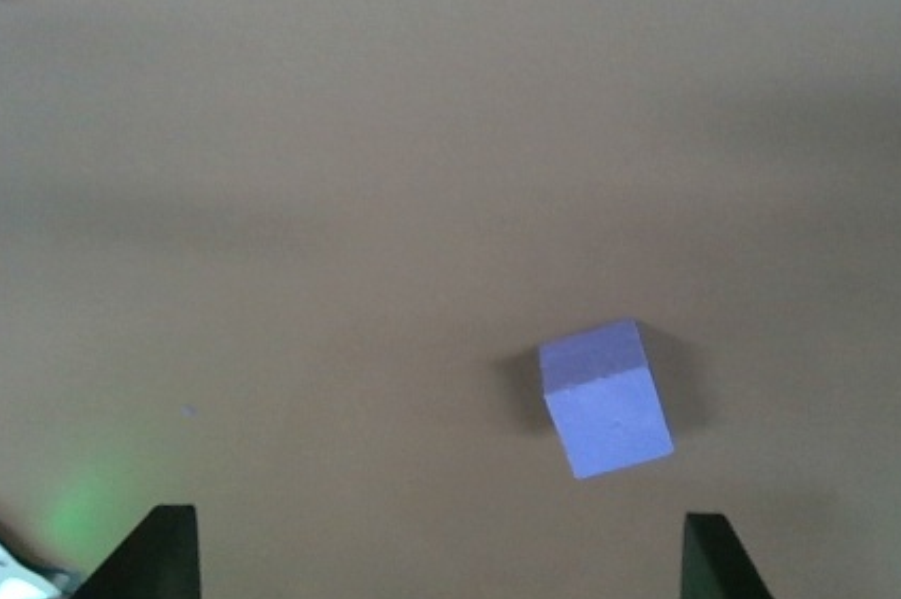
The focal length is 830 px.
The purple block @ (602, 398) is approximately 2.3 in in width.
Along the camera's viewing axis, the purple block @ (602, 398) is 17.7 in out.
